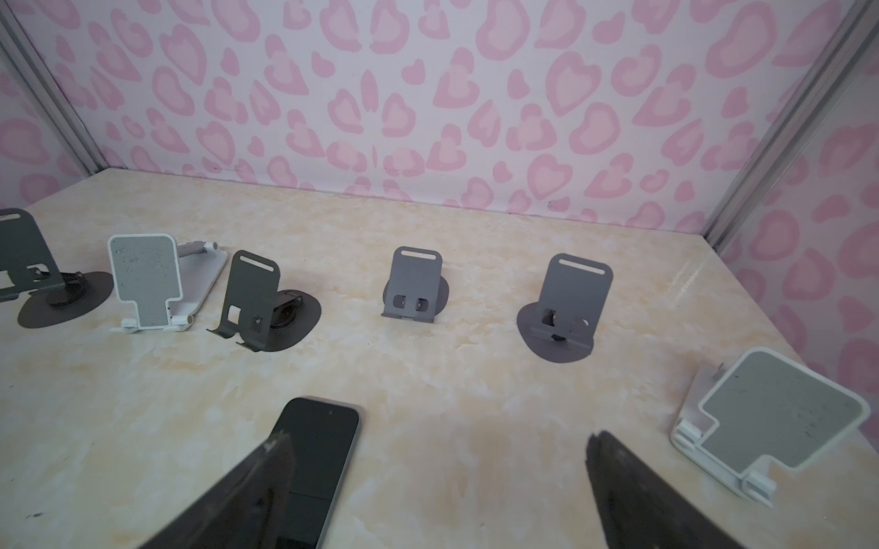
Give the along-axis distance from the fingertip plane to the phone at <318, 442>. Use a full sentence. The along-axis distance from the fingertips to the phone at <318, 442> works out to 0.111 m.
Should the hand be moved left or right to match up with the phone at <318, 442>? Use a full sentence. Measured against the claw, the phone at <318, 442> lies left.
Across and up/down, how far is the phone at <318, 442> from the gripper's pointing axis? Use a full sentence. The in-plane displacement from the gripper axis to the phone at <318, 442> amounts to 0.097 m to the left and 0.145 m down.
